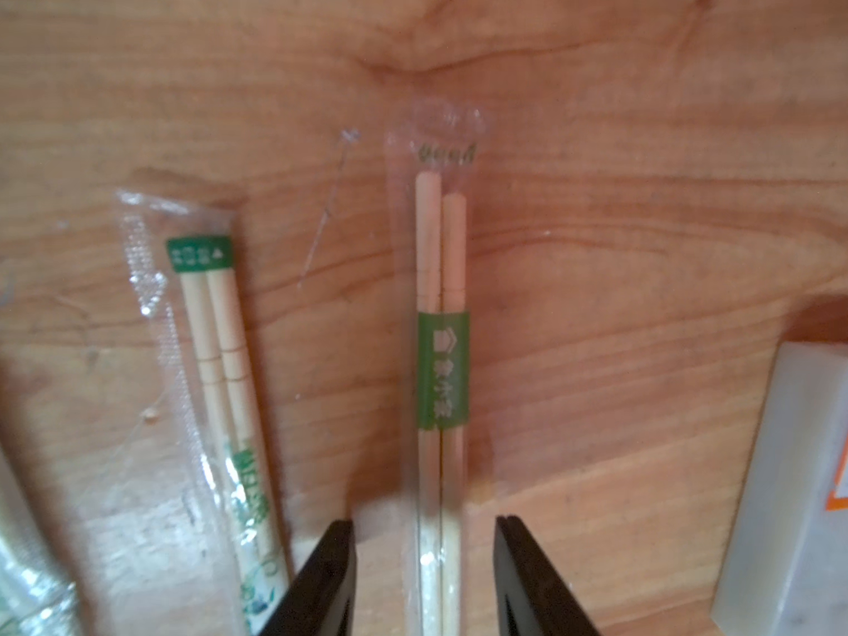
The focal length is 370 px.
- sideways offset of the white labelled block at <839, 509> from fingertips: Right 12 centimetres.
